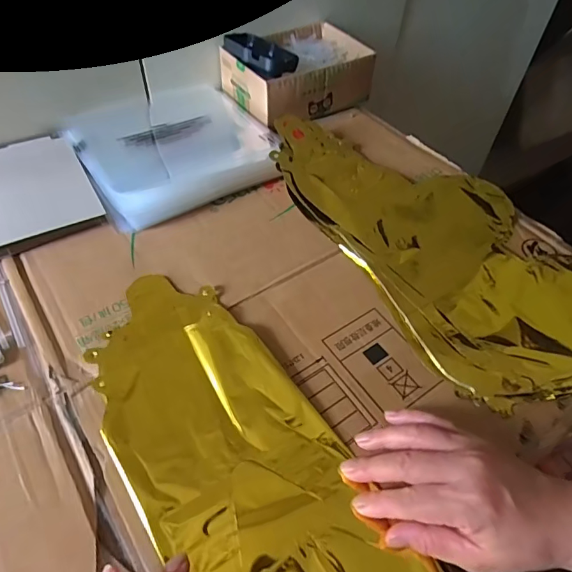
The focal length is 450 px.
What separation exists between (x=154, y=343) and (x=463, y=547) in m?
0.28

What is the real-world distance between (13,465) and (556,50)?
5.498ft

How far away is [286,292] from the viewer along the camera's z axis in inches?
17.21

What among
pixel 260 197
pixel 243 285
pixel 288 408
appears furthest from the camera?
pixel 260 197

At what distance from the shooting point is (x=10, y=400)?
0.36 metres

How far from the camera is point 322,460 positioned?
13.45 inches

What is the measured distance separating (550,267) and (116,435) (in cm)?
45.1

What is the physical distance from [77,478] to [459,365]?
320 millimetres

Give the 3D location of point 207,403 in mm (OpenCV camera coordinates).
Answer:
(-63, 95, 361)

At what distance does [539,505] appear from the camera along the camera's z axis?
0.28 metres

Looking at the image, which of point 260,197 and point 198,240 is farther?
point 260,197

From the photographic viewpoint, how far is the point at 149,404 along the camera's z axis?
1.165 ft

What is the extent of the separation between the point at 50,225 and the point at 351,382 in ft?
1.18

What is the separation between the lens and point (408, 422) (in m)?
0.33

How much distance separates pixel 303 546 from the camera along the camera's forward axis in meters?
0.30

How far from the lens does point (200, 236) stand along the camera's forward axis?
48.7 centimetres

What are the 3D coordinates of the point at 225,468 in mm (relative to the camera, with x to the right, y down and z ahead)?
(-45, 136, 333)

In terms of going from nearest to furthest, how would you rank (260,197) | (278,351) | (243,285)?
(278,351)
(243,285)
(260,197)

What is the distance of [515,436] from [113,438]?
31.5 cm

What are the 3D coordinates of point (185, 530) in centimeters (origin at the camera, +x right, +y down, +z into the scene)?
(-6.9, 16.7, 30.6)

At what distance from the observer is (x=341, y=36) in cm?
67.8

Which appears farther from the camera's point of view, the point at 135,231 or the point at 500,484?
the point at 135,231
